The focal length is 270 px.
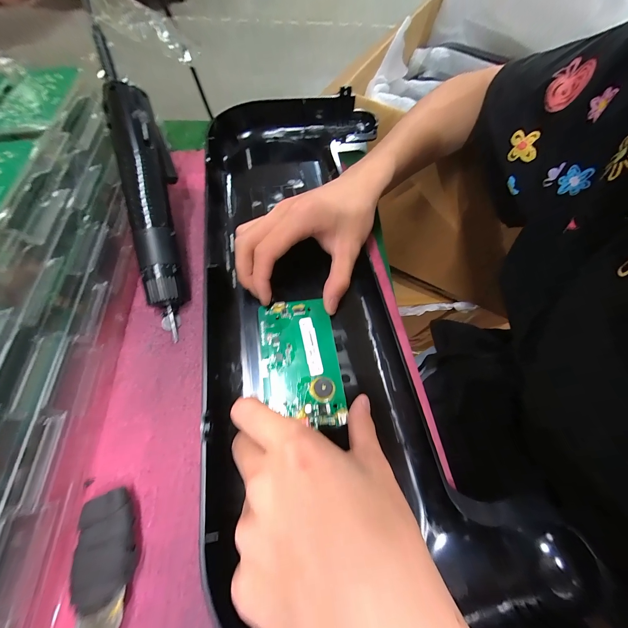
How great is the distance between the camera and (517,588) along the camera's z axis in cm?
15.5

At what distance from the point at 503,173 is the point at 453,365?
0.772 feet

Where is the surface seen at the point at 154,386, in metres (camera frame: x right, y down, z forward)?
(-0.124, 0.056, 0.212)

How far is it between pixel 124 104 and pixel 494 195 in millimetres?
391

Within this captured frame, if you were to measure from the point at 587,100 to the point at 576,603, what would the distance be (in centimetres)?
34.4

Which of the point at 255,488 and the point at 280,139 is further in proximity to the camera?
the point at 280,139

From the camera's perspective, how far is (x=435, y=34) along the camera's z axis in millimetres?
619

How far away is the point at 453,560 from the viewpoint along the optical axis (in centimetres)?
16.2

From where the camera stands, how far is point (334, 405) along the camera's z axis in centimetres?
20.2

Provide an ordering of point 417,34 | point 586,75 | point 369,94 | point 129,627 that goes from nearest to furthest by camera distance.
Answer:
point 129,627 < point 586,75 < point 369,94 < point 417,34

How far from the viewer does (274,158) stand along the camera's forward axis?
0.374 m

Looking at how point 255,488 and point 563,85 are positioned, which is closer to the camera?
point 255,488

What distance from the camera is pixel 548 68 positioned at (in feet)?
0.825

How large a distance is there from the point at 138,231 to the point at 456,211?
0.437 metres

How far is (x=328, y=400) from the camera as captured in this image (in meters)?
0.203

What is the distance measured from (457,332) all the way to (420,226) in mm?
200

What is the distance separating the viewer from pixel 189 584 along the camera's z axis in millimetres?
161

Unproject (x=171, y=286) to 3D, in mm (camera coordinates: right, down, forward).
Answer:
(-120, -23, 231)

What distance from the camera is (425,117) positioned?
278 millimetres

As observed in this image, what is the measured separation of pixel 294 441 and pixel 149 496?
0.122 metres

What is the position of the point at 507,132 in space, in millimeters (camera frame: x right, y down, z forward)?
(194, -181, 275)

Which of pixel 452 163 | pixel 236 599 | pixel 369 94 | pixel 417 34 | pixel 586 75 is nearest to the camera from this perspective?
pixel 236 599
